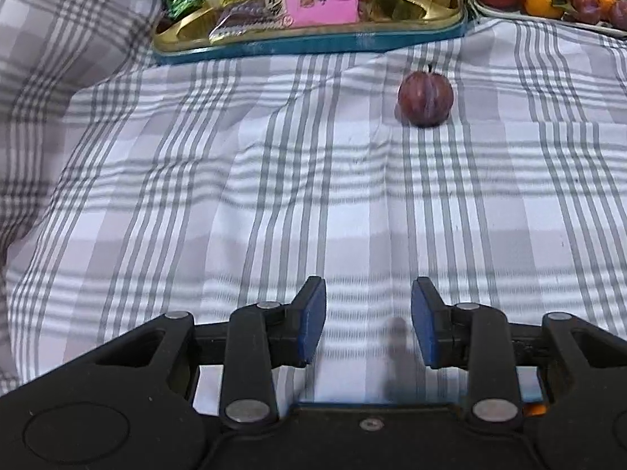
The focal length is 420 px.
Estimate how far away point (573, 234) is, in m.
0.239
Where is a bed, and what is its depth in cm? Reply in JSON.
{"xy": [426, 216], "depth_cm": 25.2}
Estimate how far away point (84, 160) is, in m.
0.296
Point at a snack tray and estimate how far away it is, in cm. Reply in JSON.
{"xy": [313, 39], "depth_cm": 34.2}
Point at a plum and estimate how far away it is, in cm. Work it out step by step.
Pixel: (425, 98)
Edge pixels: (424, 70), (427, 127)
Apparent size = √((427 - 424)² + (127 - 70)²) = 57 px
Real size ≈ 4.1 cm
Distance = focal length · real size / apparent size = 420 · 4.1 / 57 = 30.2 cm
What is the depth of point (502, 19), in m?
0.362
